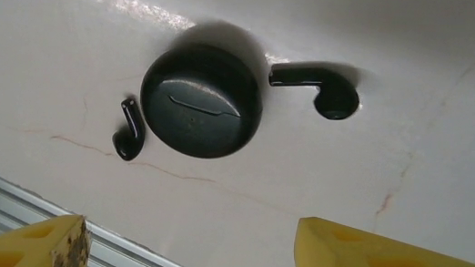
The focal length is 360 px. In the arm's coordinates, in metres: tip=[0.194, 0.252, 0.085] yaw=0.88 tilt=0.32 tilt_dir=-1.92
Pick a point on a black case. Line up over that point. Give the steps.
Black case: pixel (202, 100)
Going straight down, the gripper lands at: (231, 125)
Error right in the image ≈ -0.012 m
Error up in the image ≈ 0.010 m
Image right, in the arm's axes = (cos(yaw), sin(yaw)) = (cos(0.88), sin(0.88)) = (0.637, 0.771)
Image up, in the arm's axes = (-sin(yaw), cos(yaw)) = (-0.771, 0.637)
Move = error right * image right + error up * image up = -0.012 * (0.637, 0.771) + 0.010 * (-0.771, 0.637) = (-0.015, -0.003) m
Goal = tip + move = (0.194, 0.252) + (-0.015, -0.003) = (0.179, 0.249) m
Distance to move = sqrt((-0.015)^2 + (-0.003)^2) = 0.015 m
Already lined up (within 0.02 m)? 0.015 < 0.02, so yes
